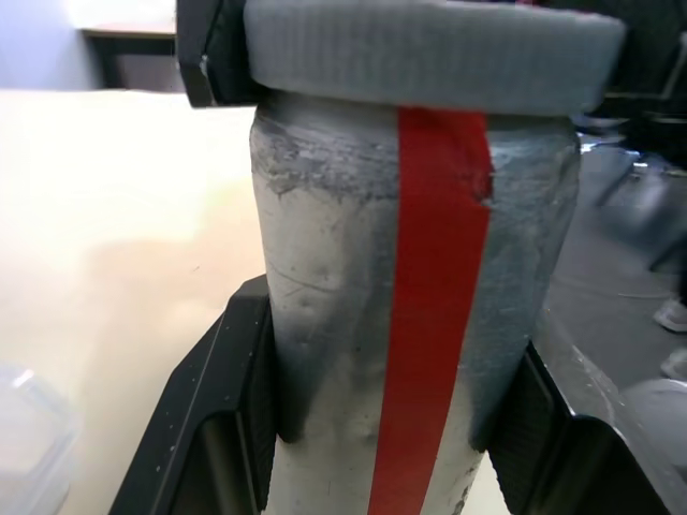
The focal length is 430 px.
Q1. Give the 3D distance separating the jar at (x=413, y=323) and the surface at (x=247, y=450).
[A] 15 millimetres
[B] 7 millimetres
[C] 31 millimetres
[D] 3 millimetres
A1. [C]

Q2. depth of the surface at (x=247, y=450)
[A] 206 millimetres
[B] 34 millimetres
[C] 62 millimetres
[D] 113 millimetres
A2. [C]

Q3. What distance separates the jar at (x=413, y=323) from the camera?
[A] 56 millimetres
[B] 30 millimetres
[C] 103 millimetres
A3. [A]

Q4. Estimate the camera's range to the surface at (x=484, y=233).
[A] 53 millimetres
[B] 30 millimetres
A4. [A]

